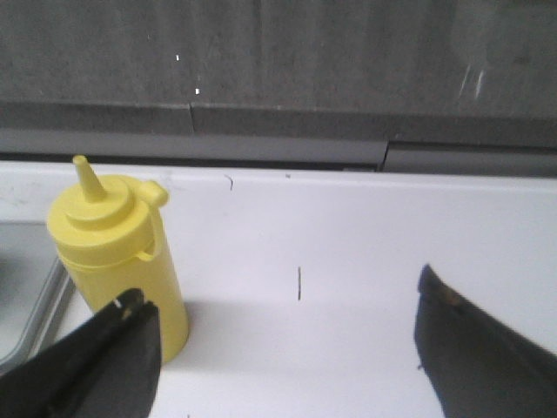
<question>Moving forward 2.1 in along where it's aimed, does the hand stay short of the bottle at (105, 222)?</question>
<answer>yes</answer>
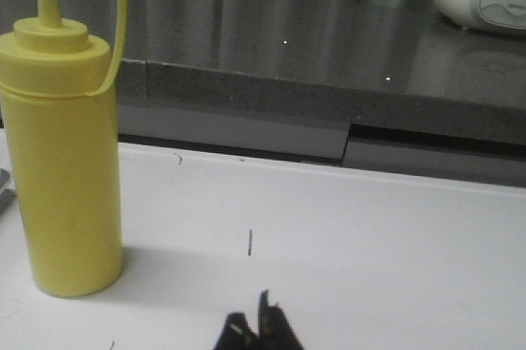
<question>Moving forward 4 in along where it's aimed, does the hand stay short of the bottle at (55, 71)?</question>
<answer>yes</answer>
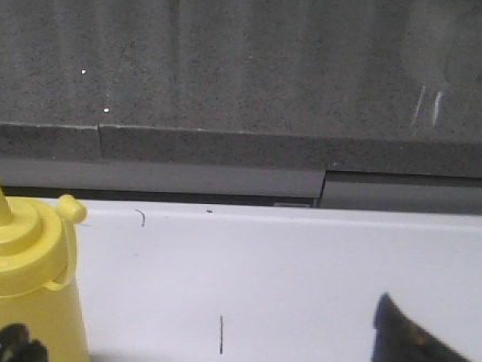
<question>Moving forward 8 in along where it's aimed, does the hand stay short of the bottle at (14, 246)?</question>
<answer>no</answer>
